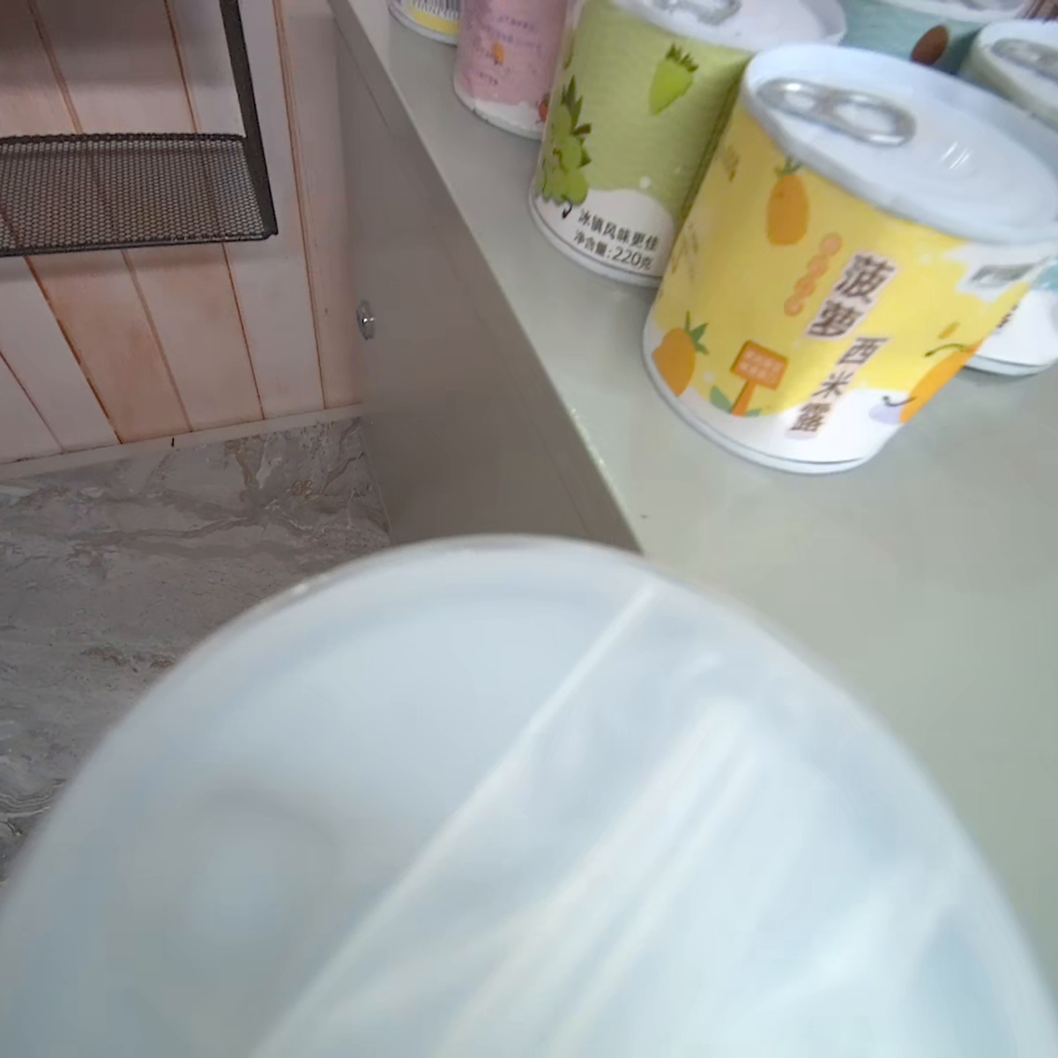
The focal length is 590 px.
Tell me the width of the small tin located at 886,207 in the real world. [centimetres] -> 6.9 cm
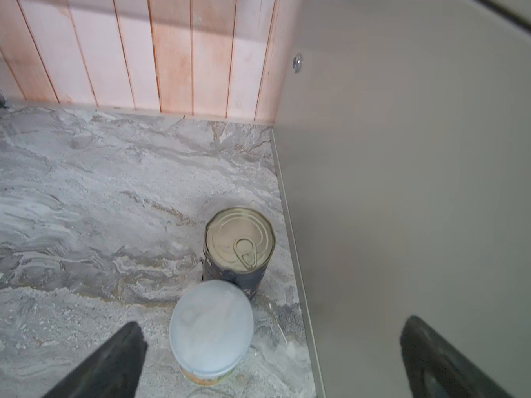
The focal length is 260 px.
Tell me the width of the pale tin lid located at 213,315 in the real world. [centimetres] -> 7.3 cm
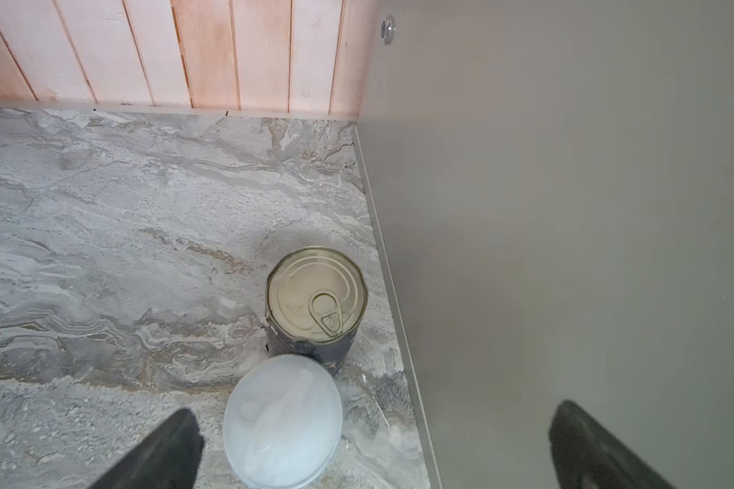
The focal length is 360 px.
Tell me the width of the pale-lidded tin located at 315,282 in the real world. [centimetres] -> 7.0 cm
